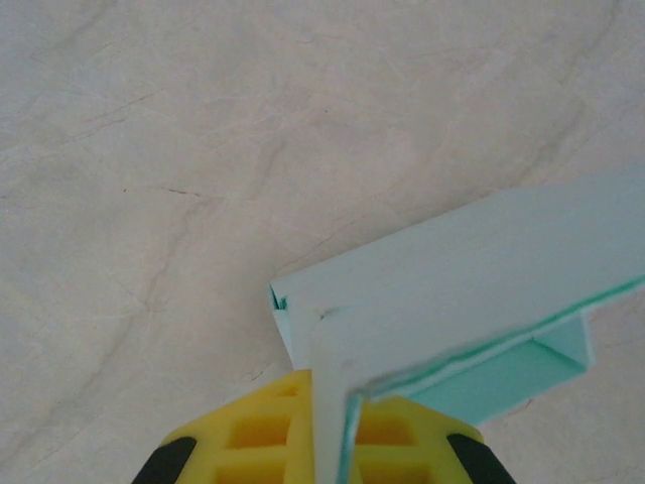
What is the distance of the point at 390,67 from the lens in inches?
10.08

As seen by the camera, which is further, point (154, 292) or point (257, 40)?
point (257, 40)

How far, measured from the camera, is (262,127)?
0.24 metres

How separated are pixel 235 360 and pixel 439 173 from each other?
0.561ft

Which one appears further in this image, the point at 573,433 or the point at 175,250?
the point at 573,433

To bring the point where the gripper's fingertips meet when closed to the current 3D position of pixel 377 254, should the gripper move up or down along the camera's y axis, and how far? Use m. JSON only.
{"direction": "up", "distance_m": 0.029}

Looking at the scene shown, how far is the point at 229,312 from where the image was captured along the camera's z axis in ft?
0.75

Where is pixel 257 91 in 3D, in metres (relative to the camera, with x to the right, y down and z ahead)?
(-0.036, -0.093, 0.240)

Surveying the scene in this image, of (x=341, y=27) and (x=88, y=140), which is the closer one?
(x=88, y=140)

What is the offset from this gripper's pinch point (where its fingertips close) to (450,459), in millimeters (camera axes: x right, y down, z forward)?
(18, -4, -37)

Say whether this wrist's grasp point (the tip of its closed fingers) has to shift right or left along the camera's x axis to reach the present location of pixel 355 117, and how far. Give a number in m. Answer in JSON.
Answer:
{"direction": "right", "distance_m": 0.023}

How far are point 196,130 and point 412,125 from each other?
13.5 cm

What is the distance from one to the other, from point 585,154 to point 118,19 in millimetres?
316

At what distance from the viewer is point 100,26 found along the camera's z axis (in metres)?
0.23

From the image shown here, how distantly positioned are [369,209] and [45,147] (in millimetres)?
188

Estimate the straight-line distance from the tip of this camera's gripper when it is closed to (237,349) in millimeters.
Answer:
143

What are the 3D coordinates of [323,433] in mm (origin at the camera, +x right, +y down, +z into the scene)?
(1, 31, 63)

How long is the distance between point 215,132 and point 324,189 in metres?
0.07

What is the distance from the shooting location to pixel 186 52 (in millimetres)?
235

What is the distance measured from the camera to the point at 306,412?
70 millimetres

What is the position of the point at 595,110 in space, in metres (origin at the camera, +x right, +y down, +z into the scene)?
(0.198, -0.095, 0.279)

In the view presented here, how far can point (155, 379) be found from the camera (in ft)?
0.71

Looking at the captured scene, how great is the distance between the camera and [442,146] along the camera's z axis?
0.26 meters

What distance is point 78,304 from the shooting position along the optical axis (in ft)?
0.70

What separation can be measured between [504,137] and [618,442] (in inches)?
8.51
